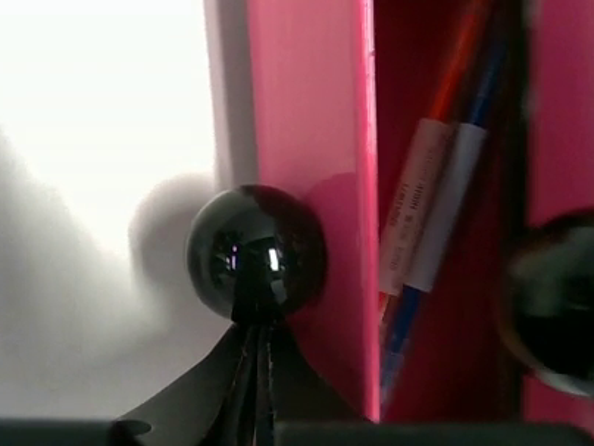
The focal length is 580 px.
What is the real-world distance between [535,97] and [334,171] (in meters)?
0.040

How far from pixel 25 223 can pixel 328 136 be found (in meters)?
0.075

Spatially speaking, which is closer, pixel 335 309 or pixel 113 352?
pixel 335 309

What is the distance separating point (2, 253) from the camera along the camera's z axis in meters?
0.133

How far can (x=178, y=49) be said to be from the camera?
145 mm

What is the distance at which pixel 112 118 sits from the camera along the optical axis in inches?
5.52

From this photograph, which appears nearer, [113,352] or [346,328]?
[346,328]

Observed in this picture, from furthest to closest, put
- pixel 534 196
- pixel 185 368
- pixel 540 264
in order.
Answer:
pixel 185 368, pixel 534 196, pixel 540 264

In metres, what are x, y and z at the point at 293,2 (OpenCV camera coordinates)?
(-0.001, -0.044, 0.117)

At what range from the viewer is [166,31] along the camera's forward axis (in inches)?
5.63

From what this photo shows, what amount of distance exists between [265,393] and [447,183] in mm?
85

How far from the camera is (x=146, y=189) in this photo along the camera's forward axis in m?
0.146

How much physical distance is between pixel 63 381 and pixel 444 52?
13.0 cm

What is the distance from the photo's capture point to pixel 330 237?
0.400 ft

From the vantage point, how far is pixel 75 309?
14.3 cm

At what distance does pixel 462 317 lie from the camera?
168 millimetres

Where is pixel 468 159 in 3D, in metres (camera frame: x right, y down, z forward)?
(0.044, -0.016, 0.150)

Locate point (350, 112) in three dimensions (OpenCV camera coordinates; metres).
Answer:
(0.010, -0.020, 0.104)

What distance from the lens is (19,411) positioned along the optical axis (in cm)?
14.0

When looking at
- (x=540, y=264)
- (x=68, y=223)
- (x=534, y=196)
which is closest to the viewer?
(x=540, y=264)

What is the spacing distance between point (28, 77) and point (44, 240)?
0.038 metres

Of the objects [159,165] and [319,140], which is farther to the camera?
[159,165]

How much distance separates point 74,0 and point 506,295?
112 millimetres
